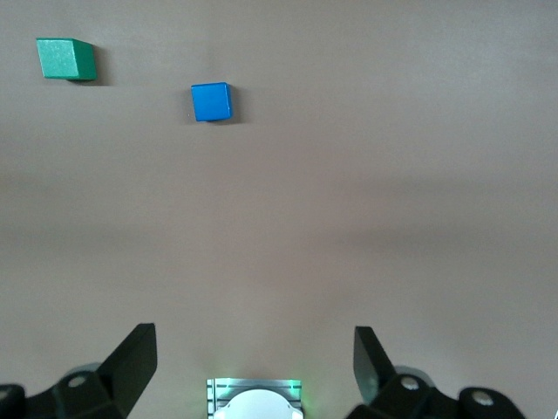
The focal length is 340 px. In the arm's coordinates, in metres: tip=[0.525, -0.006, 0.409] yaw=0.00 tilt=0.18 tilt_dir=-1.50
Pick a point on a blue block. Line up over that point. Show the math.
Blue block: pixel (212, 96)
Where the gripper would land: (268, 176)
Gap right in the picture ≈ -0.074 m
Gap up in the picture ≈ 0.123 m
Picture right, in the arm's axes = (cos(yaw), sin(yaw)) = (cos(0.00), sin(0.00)) = (1.000, 0.000)
Picture up, in the arm's axes = (-sin(yaw), cos(yaw)) = (0.000, 1.000)
Move = gap right × picture right + gap up × picture up = -0.074 × (1.000, 0.000) + 0.123 × (0.000, 1.000) = (-0.074, 0.123) m
New position = tip + move = (0.525, -0.006) + (-0.074, 0.123) = (0.451, 0.117) m
Length of the move = √((-0.074)² + 0.123²) = 0.144 m
Lined up to begin with (within 0.02 m)? 0.144 ≥ 0.02, so no
